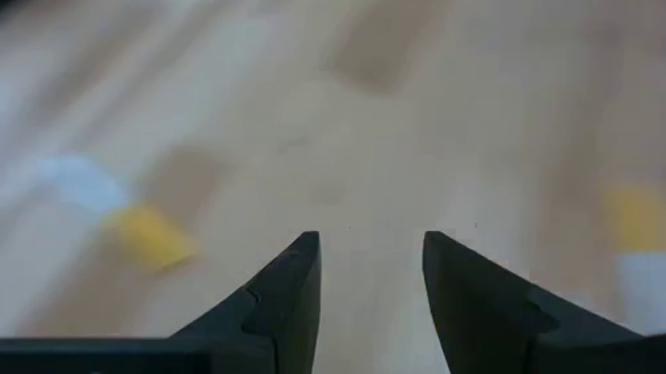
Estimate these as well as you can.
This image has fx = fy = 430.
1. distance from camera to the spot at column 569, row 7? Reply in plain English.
Estimated at 27.6 cm.
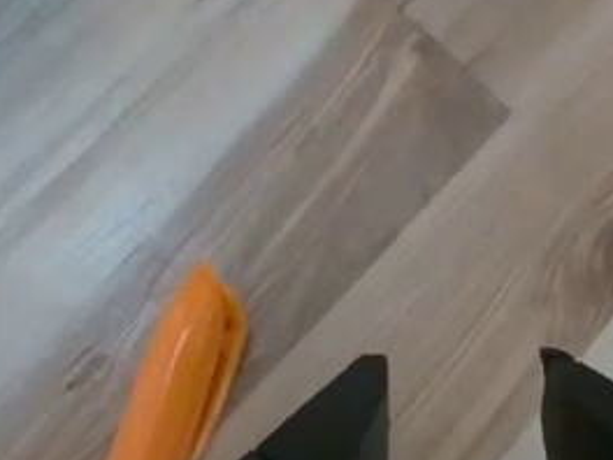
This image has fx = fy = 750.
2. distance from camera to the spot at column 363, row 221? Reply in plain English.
Estimated at 14.8 cm.
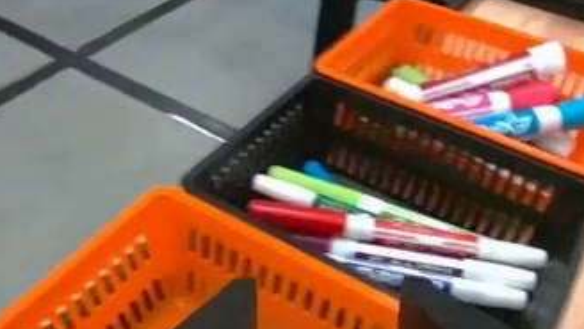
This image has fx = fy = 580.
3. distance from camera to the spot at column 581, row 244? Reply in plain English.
Estimated at 23.1 cm.
